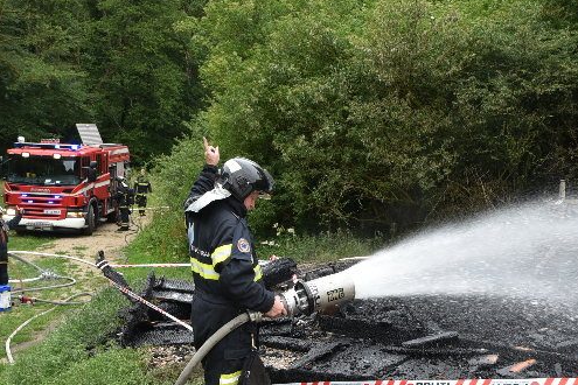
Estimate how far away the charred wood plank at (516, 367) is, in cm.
556.2
